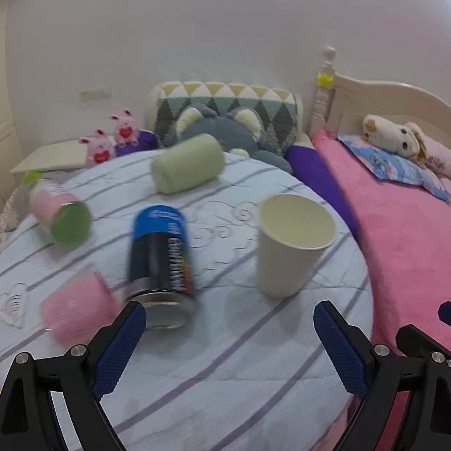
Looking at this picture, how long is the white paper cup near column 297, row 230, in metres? around 0.093 metres
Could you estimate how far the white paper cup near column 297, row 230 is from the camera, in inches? The camera is 7.2 inches from the white paper cup near column 297, row 230.
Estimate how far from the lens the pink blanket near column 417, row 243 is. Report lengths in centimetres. 51.4 centimetres or so.
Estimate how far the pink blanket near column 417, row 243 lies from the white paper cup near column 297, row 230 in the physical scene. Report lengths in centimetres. Around 61.9 centimetres.
